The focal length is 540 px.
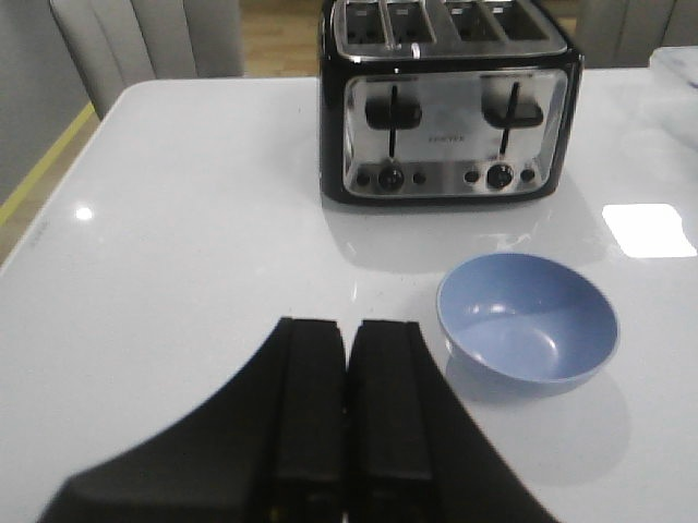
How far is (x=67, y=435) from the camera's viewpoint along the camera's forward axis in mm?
399

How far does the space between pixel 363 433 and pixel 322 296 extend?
0.420 metres

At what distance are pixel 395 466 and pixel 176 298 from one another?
1.509 ft

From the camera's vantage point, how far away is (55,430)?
1.318ft

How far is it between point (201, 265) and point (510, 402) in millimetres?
313

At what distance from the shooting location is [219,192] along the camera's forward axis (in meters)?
0.628

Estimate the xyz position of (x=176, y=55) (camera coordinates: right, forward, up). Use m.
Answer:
(-0.490, 1.529, 0.521)

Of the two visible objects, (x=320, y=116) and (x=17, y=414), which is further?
(x=320, y=116)

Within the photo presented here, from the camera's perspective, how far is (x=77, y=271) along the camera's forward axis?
53.0 centimetres

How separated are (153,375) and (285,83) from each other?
0.539 metres

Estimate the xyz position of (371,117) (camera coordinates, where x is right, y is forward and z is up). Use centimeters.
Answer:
(2.1, 51.1, 11.6)

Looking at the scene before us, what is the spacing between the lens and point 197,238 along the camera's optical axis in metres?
0.567

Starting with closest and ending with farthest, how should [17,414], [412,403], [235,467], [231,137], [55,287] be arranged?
1. [235,467]
2. [412,403]
3. [17,414]
4. [55,287]
5. [231,137]

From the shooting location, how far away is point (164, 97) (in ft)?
2.672

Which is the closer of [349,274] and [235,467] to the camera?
[235,467]

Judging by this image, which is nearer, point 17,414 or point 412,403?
point 412,403

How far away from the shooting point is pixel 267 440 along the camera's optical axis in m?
0.075

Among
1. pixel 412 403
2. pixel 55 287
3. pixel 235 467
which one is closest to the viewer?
pixel 235 467

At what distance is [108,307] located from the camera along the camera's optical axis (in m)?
0.493

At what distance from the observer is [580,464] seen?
37.5 cm

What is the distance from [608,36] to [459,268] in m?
1.288

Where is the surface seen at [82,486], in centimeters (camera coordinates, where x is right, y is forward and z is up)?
(-3.0, 6.2, -2.8)

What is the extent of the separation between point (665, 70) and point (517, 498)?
0.767 meters
